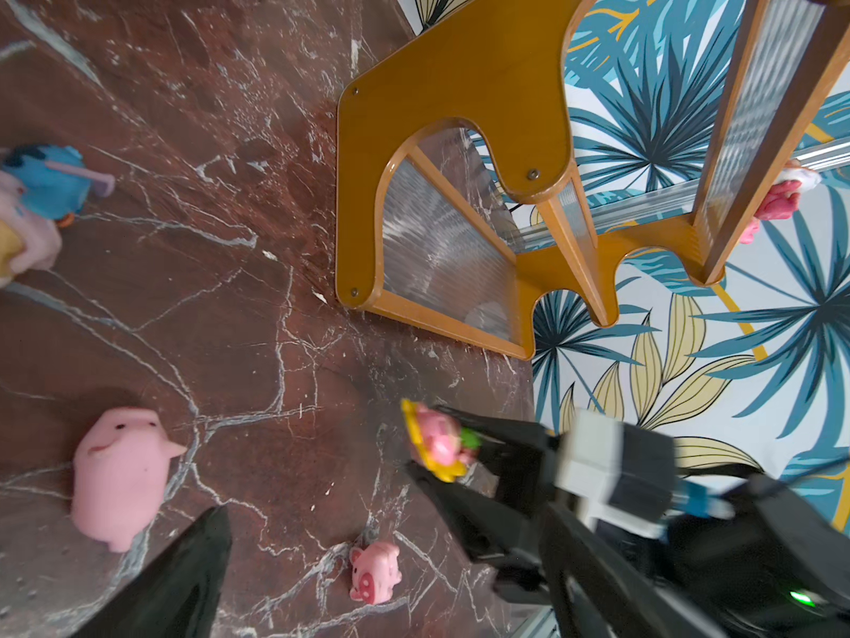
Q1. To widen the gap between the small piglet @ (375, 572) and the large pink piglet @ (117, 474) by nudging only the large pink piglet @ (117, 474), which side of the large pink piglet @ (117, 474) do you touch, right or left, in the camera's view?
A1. Right

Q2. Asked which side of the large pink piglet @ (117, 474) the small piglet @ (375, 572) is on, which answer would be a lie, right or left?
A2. Left

